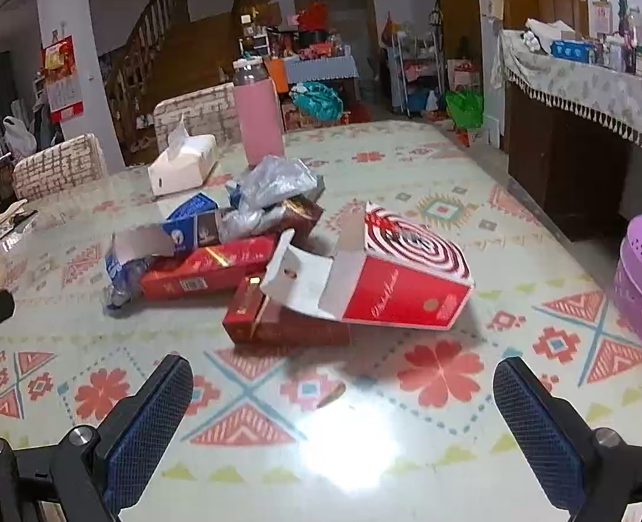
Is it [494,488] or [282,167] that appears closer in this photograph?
[494,488]

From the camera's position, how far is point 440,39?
327.0 centimetres

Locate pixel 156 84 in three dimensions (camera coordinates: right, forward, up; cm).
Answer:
(-192.1, 349.1, 199.8)

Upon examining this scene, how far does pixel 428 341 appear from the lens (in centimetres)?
23.4

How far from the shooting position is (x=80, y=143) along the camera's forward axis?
0.83m

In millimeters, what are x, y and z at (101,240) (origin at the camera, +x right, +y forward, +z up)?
(-327, 468, 28)

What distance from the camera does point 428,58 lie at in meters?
3.42

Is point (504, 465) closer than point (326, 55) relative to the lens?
Yes

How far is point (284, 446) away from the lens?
18.6 centimetres

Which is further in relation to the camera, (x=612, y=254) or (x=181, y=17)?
(x=181, y=17)

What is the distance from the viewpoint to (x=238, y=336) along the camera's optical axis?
0.830 feet

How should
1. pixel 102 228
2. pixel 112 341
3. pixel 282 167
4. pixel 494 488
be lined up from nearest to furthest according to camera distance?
pixel 494 488 < pixel 112 341 < pixel 282 167 < pixel 102 228

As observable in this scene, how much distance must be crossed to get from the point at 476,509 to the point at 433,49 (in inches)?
165.25

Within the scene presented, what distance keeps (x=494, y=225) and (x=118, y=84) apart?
153.64 inches

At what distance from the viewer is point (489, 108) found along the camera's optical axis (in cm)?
269.4

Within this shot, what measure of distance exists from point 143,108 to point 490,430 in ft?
14.03

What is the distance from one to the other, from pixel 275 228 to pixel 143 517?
0.849 feet

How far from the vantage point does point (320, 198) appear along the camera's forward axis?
45.2 centimetres

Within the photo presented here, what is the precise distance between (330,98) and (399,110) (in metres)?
1.74

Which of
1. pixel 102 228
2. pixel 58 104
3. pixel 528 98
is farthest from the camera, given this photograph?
pixel 58 104

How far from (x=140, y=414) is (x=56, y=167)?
1116 millimetres

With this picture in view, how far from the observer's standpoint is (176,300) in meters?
0.32

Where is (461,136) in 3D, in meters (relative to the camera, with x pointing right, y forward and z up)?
(1.200, 2.831, 1.078)
